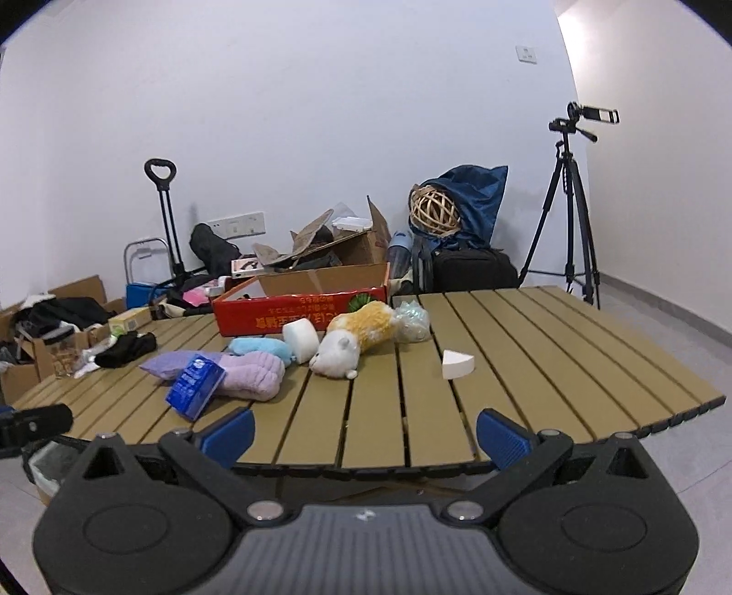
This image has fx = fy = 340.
Point to a furry white-and-orange plush animal, then give the depth in metres.
Answer: 357,341, 0.460 m
What's the camera depth reading for the spot at 396,77?
Answer: 1.089 m
depth from camera for the spot at 238,388
Answer: 0.379 m
